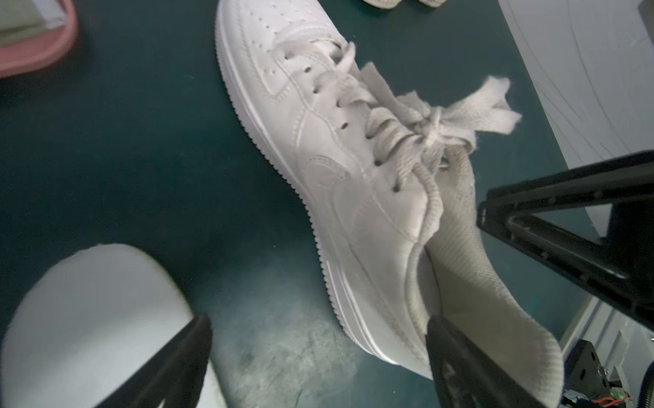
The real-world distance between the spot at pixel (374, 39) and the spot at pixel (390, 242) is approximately 214 millimetres.
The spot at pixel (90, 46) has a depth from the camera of 143 millimetres.
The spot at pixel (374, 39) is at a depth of 242 millimetres.
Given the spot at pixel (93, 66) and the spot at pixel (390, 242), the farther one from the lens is the spot at pixel (93, 66).
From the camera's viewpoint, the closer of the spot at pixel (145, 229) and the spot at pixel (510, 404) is the spot at pixel (510, 404).
